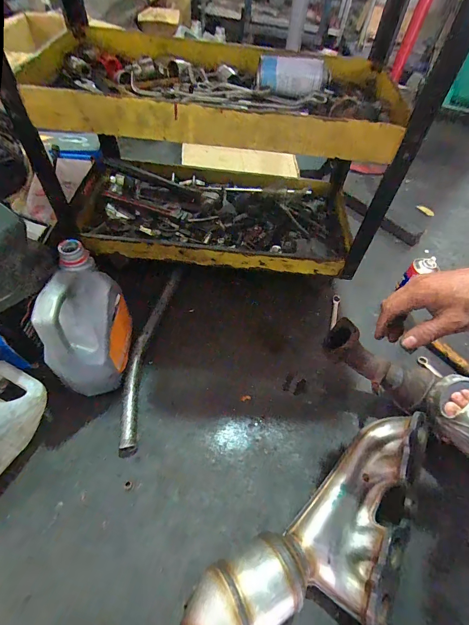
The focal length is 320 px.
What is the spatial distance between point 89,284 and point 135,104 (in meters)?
0.301

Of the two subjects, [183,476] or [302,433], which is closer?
[183,476]

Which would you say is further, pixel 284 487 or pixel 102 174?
pixel 102 174

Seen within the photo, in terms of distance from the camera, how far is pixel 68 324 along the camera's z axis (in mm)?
534

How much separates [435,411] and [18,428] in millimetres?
721

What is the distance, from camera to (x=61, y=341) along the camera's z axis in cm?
50.0

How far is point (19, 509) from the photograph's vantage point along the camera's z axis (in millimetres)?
543

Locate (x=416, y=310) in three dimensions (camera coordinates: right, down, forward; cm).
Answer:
(22.1, -0.2, 38.7)

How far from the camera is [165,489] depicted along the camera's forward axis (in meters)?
0.572

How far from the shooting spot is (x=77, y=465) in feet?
1.912

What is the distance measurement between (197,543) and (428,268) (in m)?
0.748

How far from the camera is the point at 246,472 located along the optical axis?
60.8 centimetres

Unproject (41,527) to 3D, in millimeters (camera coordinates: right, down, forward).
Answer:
(-321, 356, 527)

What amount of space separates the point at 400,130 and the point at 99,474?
0.802 meters

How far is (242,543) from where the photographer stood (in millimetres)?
536

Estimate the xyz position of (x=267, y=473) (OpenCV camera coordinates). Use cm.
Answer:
(6.4, 30.9, 61.0)

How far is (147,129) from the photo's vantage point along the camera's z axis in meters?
0.542

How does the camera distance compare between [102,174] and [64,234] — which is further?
[102,174]

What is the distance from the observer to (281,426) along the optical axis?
0.669 meters

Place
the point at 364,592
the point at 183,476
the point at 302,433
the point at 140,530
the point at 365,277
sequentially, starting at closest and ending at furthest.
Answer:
the point at 364,592 → the point at 140,530 → the point at 183,476 → the point at 302,433 → the point at 365,277

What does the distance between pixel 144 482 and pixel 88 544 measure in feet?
0.383

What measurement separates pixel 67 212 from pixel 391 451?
2.701ft

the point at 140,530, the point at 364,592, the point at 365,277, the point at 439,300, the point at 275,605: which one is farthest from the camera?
the point at 365,277
